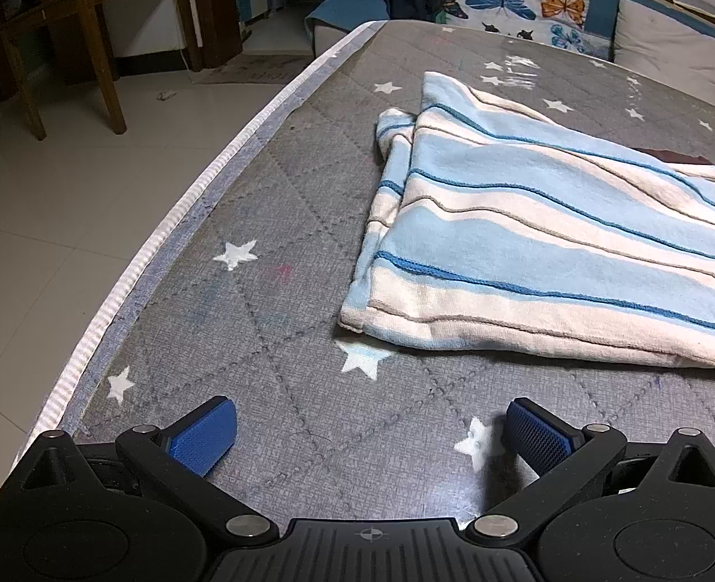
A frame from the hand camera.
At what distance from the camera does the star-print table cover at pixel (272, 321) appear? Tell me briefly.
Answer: About 7.1 inches.
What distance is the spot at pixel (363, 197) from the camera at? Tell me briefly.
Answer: I'd estimate 9.2 inches.
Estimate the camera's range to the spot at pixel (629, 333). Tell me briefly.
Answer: 6.1 inches.
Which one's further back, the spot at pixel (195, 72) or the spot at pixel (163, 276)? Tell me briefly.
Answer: That's the spot at pixel (195, 72).
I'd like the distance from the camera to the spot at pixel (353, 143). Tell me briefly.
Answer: About 10.8 inches from the camera.
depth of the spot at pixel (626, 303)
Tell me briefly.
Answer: 6.5 inches from the camera.
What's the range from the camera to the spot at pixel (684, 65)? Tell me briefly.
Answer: It's 44.4 inches away.
